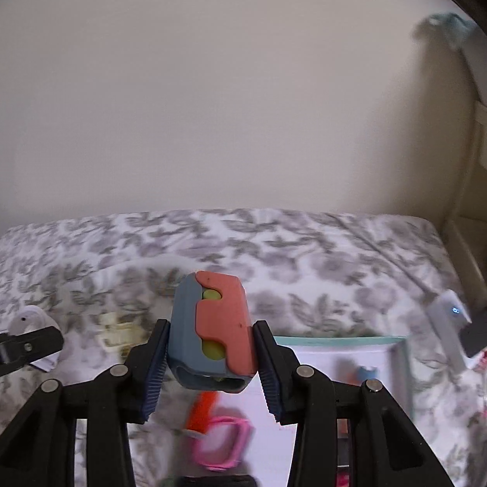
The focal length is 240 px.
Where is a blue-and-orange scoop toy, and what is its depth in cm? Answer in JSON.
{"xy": [209, 344], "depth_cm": 10.5}
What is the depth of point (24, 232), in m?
0.61
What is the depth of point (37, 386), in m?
0.26
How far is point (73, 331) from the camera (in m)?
0.32
